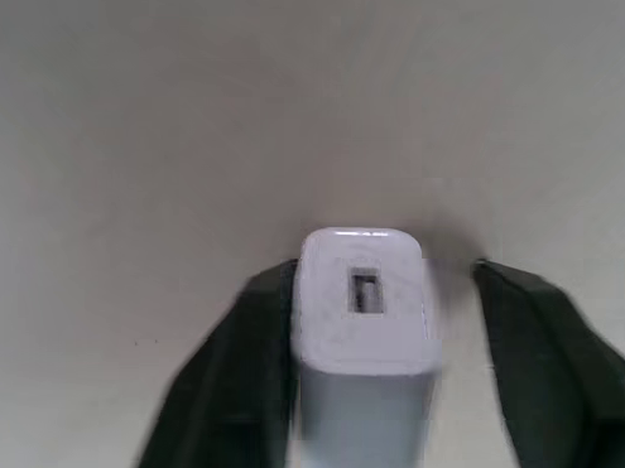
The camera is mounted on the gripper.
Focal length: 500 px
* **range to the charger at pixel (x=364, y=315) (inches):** 3
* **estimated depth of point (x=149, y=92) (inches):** 3
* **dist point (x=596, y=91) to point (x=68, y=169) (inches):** 4
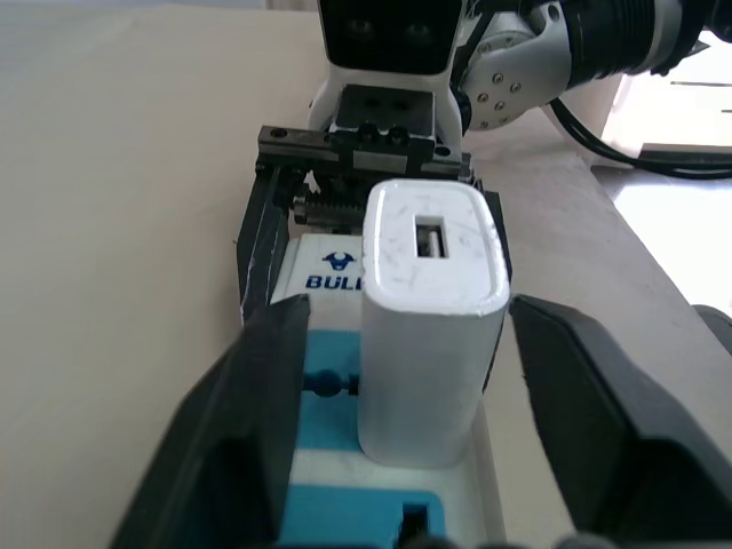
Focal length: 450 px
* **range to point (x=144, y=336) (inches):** 6
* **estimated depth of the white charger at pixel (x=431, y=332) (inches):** 3
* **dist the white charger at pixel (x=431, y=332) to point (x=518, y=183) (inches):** 8
